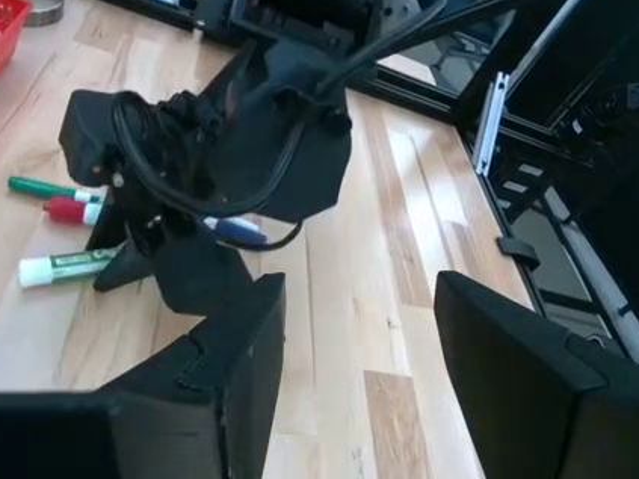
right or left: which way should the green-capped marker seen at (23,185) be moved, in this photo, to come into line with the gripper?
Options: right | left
right
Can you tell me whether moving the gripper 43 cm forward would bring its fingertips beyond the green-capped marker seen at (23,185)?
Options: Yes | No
Yes
